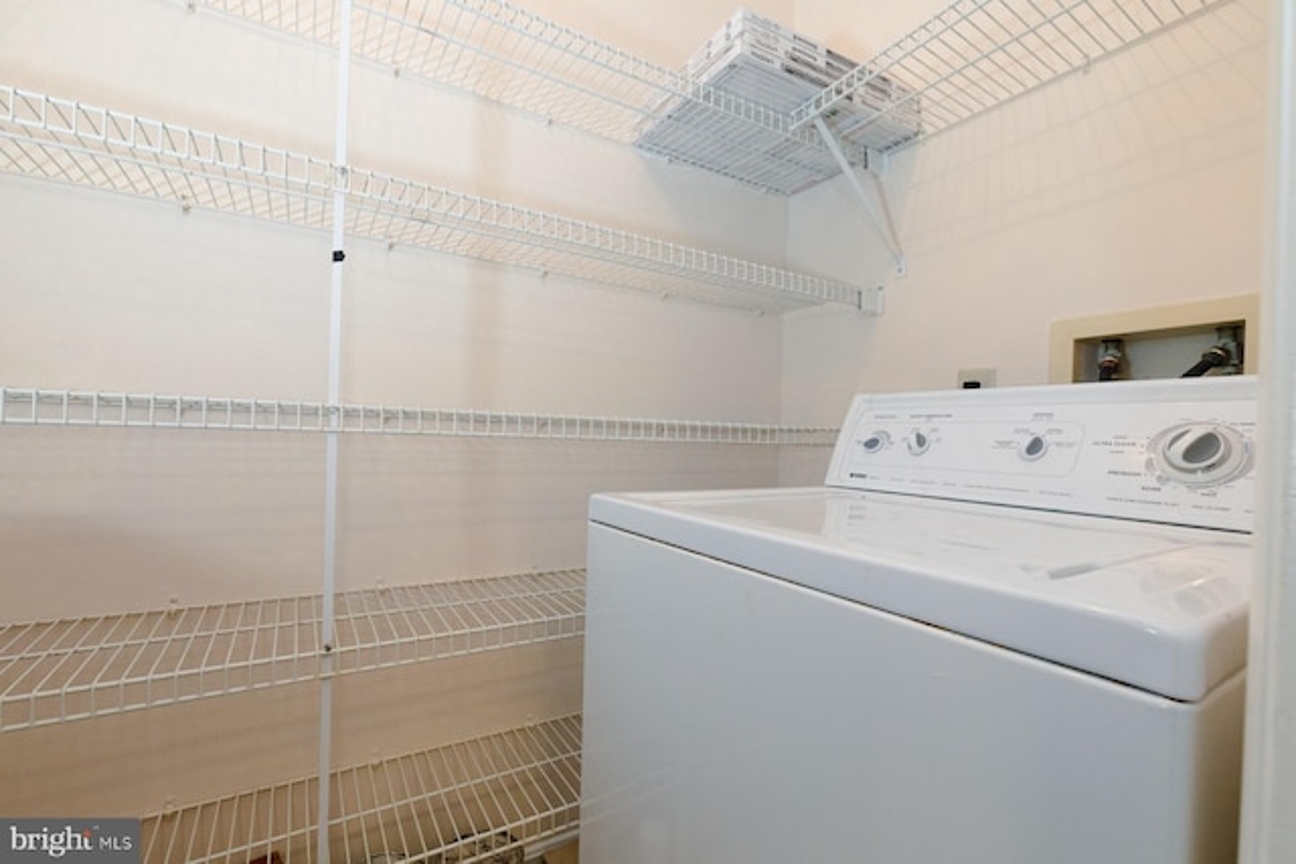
**Question:** How long is the white control dial at (1201,454) please in m? No need to be exact.
**Answer:** 0.10

**Question:** Measure the white control dial at (1201,454) to the washer control panel at (1064,450), straight line. Answer in m. No need to be exact.
**Answer:** 0.13

**Question:** Camera-to-washer control panel range in m? No need to be exact.
**Answer:** 0.78

